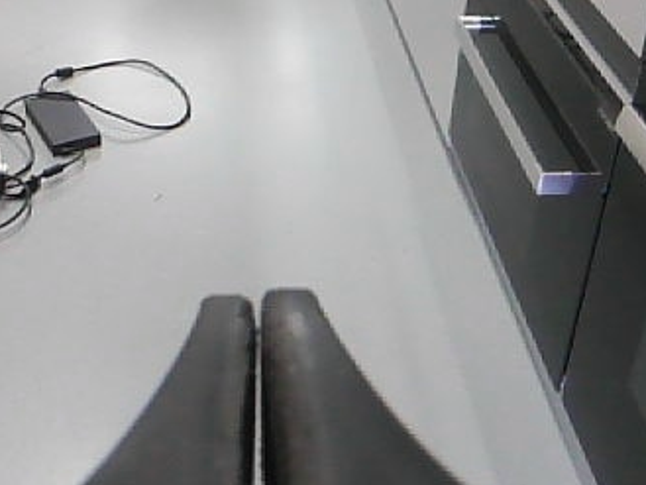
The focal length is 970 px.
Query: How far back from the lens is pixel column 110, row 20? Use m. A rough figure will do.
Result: 2.3 metres
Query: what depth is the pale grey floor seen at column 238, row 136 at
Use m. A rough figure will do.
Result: 1.9 metres
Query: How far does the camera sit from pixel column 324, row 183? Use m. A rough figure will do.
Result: 1.8 metres
